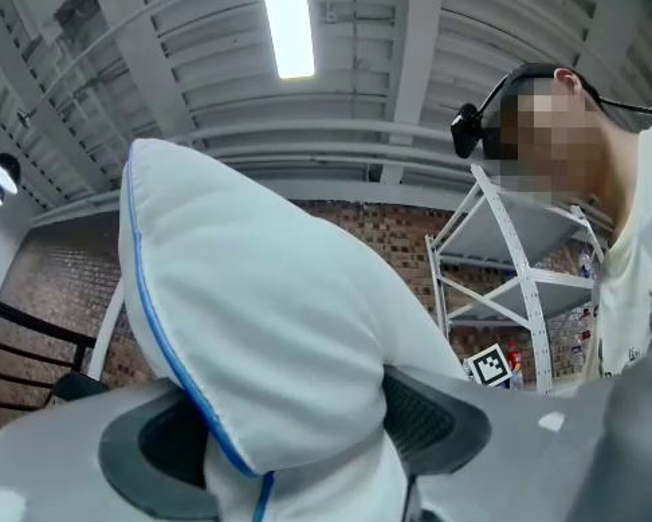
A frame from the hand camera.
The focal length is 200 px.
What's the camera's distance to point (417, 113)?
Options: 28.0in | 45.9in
45.9in
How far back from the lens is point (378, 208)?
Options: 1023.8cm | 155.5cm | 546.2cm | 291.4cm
155.5cm
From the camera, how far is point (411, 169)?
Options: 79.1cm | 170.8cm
170.8cm
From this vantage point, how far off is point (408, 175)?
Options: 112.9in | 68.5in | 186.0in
68.5in
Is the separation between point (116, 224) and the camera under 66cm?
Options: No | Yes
No
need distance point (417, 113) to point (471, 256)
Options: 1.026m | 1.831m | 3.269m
1.026m
